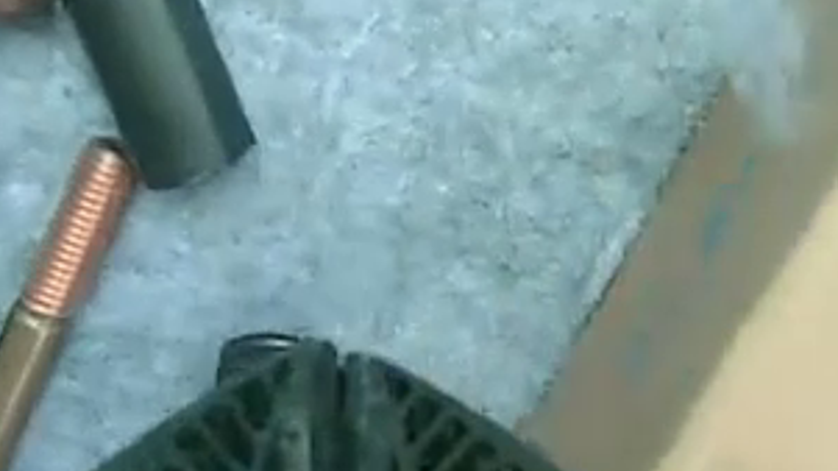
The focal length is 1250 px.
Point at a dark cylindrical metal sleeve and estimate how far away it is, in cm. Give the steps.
Pixel: (135, 12)
Edge pixels: (104, 86), (214, 37)
Apparent size = sqrt((214 - 104)^2 + (86 - 37)^2) = 120 px
Physical size ≈ 1.7 cm
Depth = focal length * physical size / apparent size = 1250 * 1.7 / 120 = 17.7 cm
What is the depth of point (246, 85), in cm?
19.2
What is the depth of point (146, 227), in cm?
19.8
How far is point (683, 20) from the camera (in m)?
0.188
